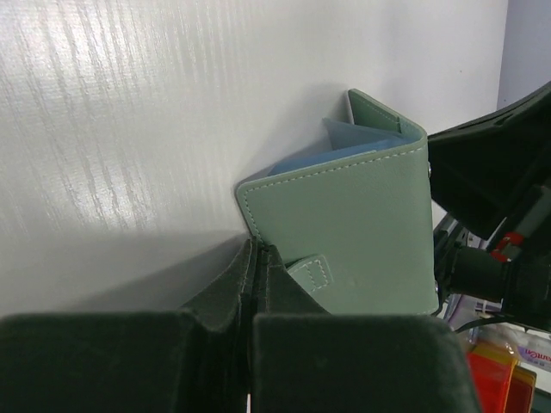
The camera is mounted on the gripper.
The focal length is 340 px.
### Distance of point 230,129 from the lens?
Approx. 0.133 m.

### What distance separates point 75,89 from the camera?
Approx. 0.090 m.

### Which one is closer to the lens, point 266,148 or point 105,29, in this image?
Point 105,29.

